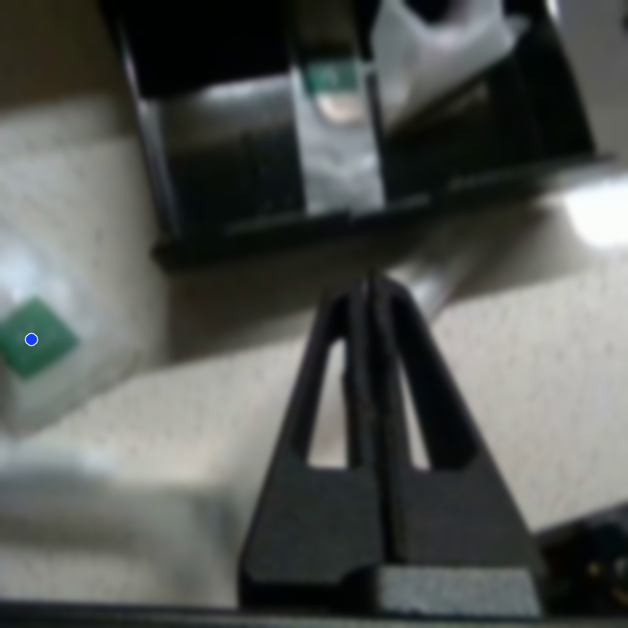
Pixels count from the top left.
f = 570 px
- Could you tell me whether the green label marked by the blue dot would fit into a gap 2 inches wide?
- Yes
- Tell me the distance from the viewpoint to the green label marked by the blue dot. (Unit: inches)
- 9.5 inches
